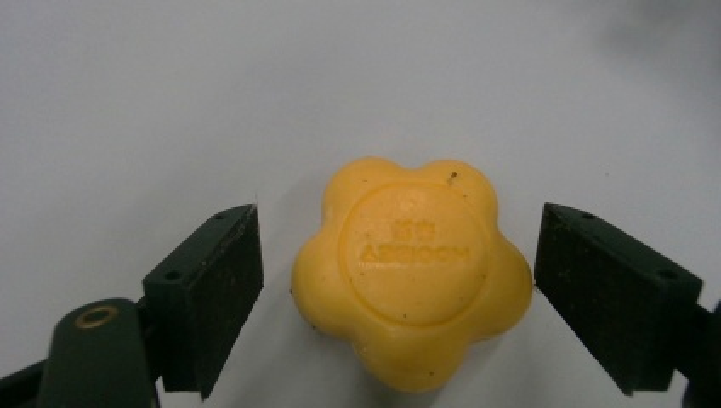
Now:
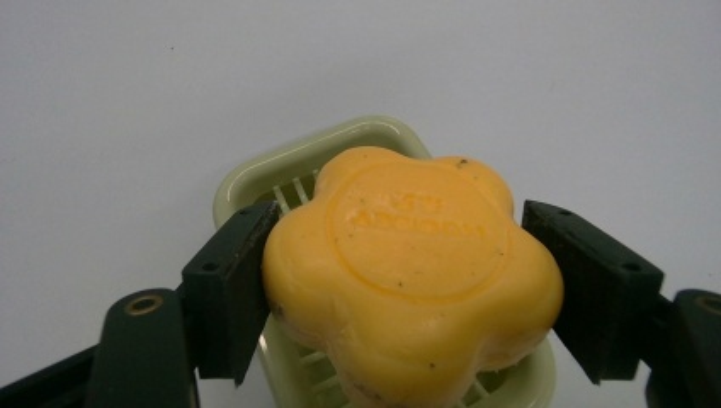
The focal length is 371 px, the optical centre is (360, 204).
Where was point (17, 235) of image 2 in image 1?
out of view
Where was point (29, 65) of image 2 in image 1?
out of view
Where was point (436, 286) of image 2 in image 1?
moved
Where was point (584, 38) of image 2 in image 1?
[34, 32]
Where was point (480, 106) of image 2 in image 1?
out of view
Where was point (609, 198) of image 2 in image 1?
[33, 243]
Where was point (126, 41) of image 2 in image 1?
out of view
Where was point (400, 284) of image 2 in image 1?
moved
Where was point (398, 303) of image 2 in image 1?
moved
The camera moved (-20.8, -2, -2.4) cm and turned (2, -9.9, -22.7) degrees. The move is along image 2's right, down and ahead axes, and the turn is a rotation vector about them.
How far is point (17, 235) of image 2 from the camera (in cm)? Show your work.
In image 1: out of view, so can't triangulate
Estimated depth ≈ 16.5 cm
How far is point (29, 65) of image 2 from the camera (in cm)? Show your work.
In image 1: out of view, so can't triangulate
Estimated depth ≈ 20.5 cm
